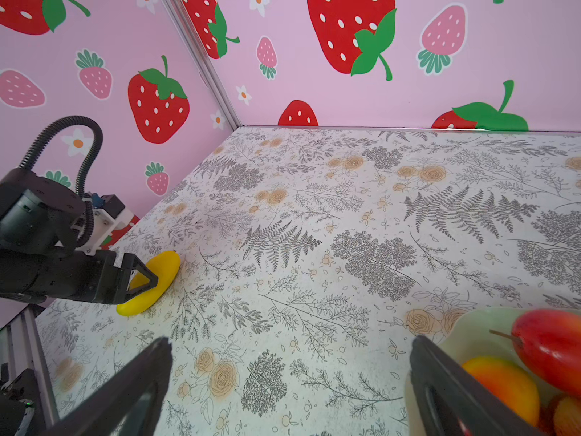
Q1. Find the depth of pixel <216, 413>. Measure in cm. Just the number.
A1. 29.6

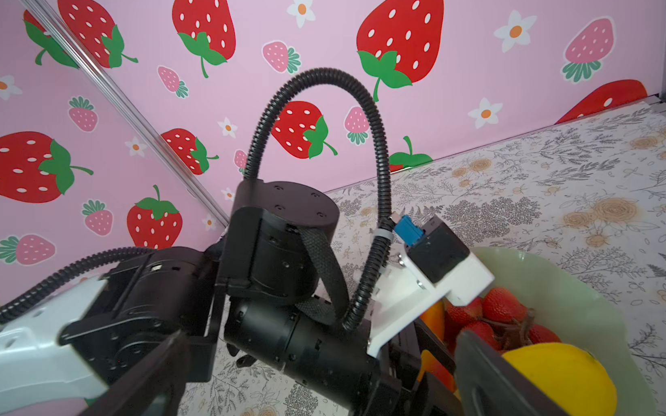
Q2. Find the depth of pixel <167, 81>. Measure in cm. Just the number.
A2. 75.9

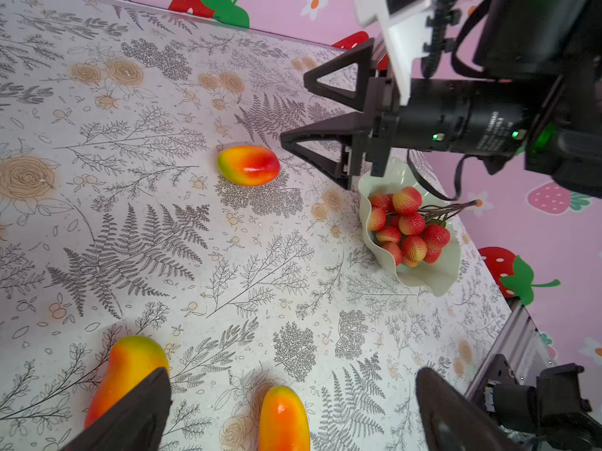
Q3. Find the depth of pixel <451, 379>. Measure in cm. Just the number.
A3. 41.1

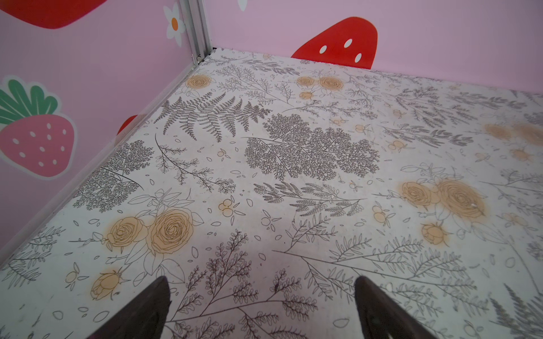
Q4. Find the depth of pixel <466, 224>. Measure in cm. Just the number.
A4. 16.8

